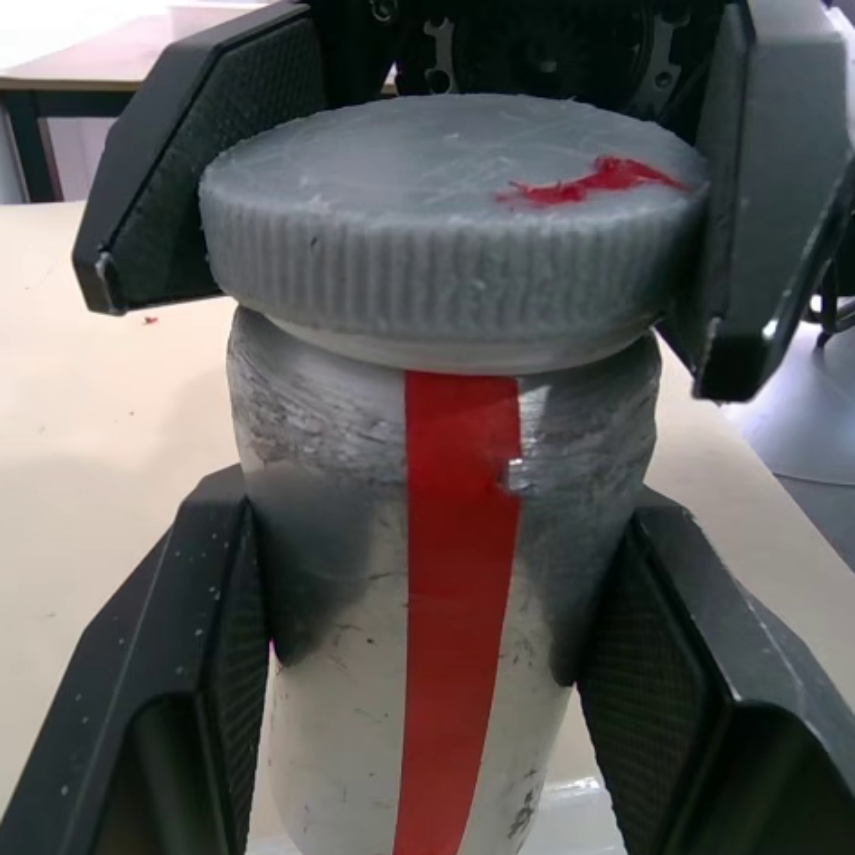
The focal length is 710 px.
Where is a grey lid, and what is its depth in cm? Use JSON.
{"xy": [384, 226], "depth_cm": 5.3}
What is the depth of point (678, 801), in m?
0.062
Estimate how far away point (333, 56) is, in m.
0.098
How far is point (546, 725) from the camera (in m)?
0.085
